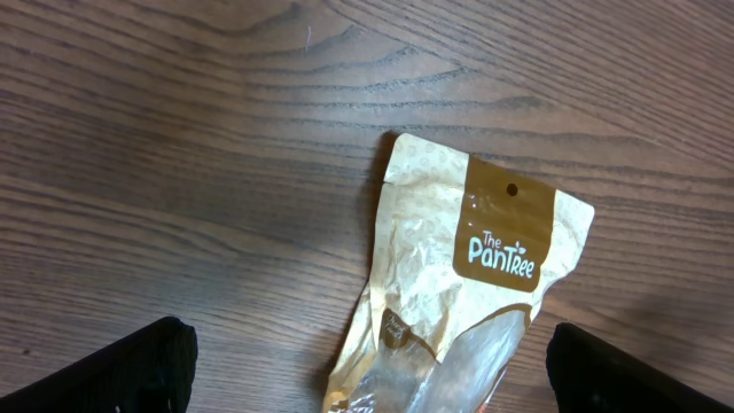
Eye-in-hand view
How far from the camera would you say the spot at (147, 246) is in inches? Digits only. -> 7.9
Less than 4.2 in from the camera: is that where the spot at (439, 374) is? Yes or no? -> No
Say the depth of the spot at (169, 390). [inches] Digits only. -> 3.5
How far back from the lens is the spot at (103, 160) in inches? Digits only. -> 7.3
